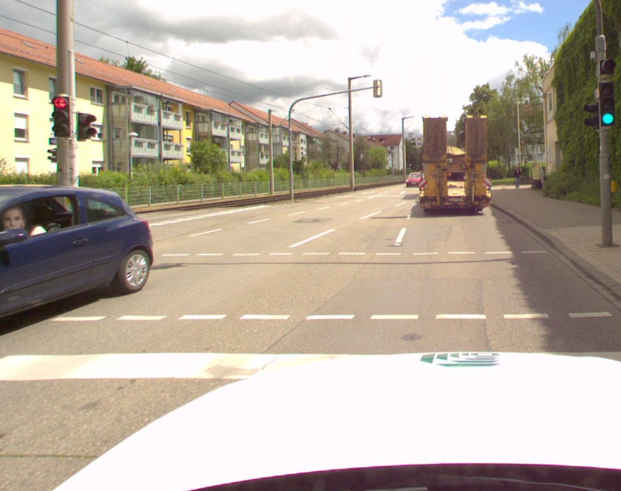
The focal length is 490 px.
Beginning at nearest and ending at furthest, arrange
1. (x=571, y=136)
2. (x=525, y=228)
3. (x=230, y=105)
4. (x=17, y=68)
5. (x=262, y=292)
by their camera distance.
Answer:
(x=262, y=292)
(x=525, y=228)
(x=571, y=136)
(x=17, y=68)
(x=230, y=105)

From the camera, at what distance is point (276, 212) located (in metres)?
22.0

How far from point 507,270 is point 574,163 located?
1634 centimetres

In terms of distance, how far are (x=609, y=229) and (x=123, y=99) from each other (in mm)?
38213

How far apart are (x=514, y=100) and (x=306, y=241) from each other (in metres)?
39.3

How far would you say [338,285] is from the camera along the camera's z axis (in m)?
7.21

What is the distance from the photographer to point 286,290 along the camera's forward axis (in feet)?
23.0

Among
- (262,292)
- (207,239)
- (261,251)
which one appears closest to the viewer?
(262,292)

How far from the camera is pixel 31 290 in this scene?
6.11 m

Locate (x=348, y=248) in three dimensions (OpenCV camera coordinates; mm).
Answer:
(851, 58, 10493)

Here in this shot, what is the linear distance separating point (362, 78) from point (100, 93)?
19254mm

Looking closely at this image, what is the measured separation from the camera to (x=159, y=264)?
8.09m

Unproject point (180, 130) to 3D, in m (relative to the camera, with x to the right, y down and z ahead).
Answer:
(-10.88, -10.23, 47.43)

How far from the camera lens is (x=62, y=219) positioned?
7023 mm

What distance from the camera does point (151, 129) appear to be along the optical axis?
145ft

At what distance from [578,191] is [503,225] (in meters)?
7.65

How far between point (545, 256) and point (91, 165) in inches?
1492

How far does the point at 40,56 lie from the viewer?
37235 millimetres

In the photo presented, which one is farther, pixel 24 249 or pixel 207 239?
pixel 207 239

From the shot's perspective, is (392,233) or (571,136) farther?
(571,136)

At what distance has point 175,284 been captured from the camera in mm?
7999

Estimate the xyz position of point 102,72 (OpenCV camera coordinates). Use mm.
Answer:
(-16058, -14099, 44208)

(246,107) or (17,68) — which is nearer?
(17,68)
